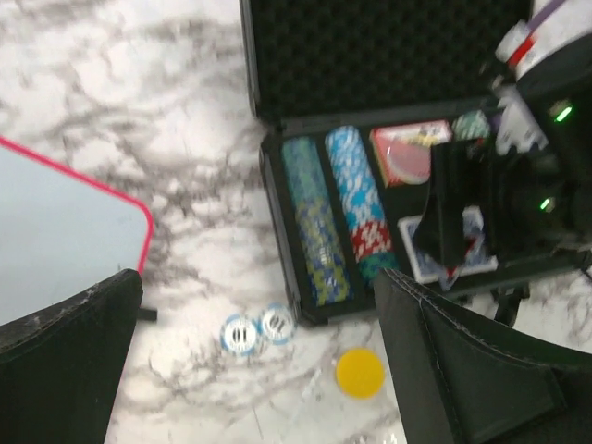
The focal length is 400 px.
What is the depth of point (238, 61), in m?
0.522
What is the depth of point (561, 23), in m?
0.617
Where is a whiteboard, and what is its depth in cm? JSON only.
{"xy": [6, 231], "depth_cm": 29.1}
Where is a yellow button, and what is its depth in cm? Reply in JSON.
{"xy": [358, 369], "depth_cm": 41.1}
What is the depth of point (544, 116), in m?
0.202
